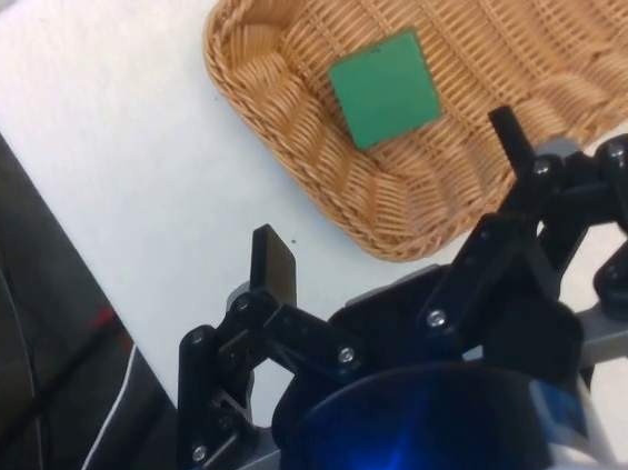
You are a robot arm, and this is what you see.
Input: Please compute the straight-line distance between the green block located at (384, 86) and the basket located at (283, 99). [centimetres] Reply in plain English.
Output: Straight-line distance, the green block to the basket: 7.2 cm.
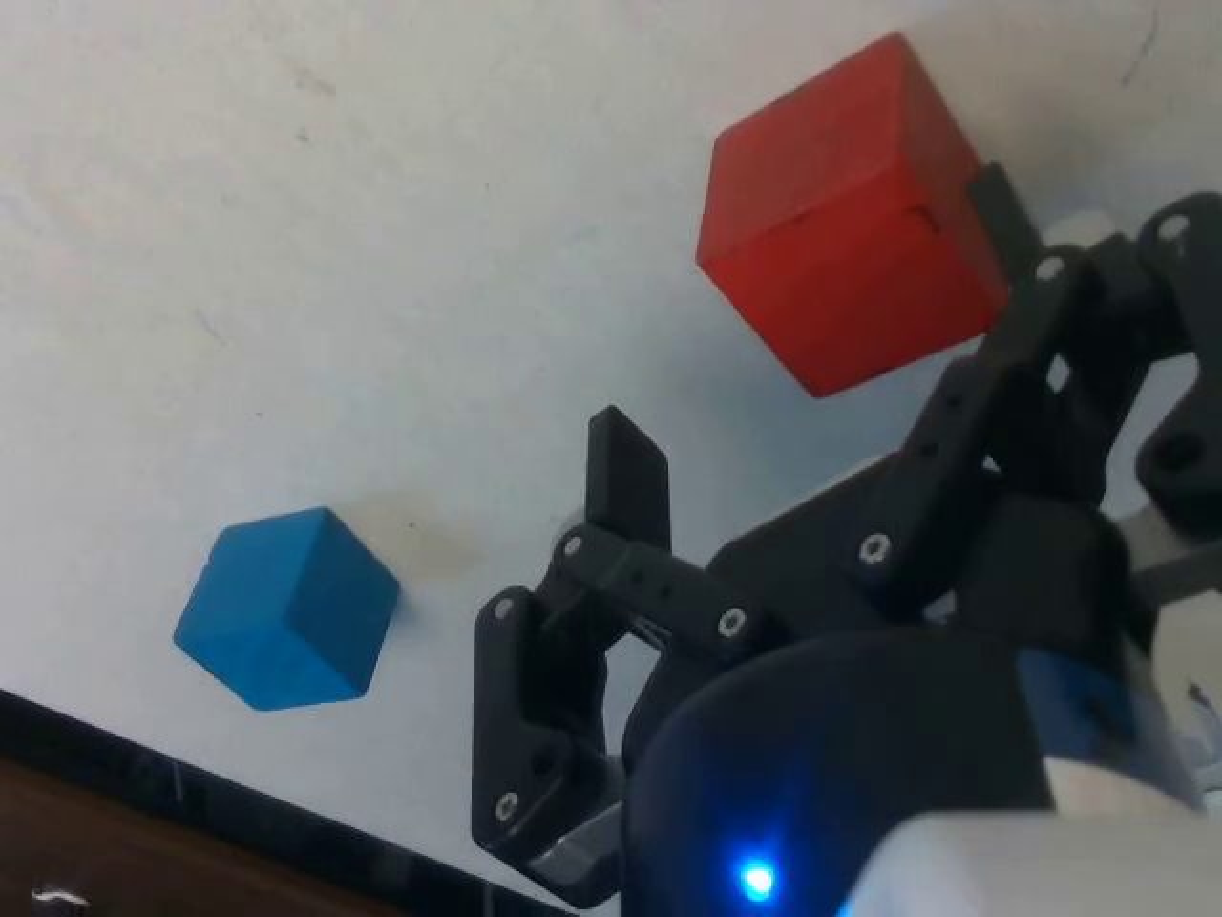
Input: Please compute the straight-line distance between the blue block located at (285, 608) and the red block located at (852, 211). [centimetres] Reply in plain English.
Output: Straight-line distance, the blue block located at (285, 608) to the red block located at (852, 211): 23.8 cm.
